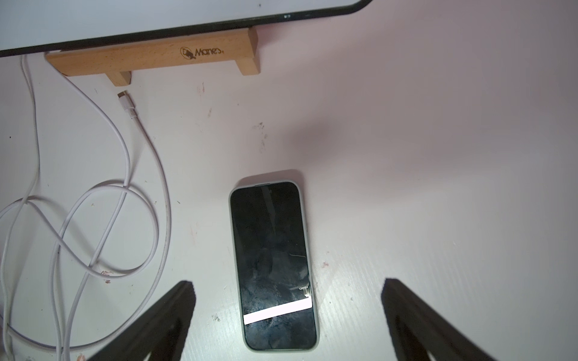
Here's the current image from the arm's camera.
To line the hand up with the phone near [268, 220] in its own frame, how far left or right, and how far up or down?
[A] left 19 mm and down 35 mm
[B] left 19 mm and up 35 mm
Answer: [A] left 19 mm and down 35 mm
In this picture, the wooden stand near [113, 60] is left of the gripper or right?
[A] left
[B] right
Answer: [A] left
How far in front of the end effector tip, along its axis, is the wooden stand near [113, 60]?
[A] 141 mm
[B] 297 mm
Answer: [A] 141 mm
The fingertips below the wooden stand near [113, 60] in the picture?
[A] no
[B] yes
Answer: [B] yes
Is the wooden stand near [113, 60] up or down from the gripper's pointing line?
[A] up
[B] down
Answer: [A] up
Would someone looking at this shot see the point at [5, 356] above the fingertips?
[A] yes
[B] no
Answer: [B] no
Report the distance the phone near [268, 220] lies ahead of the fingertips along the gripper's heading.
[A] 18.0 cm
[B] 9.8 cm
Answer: [B] 9.8 cm
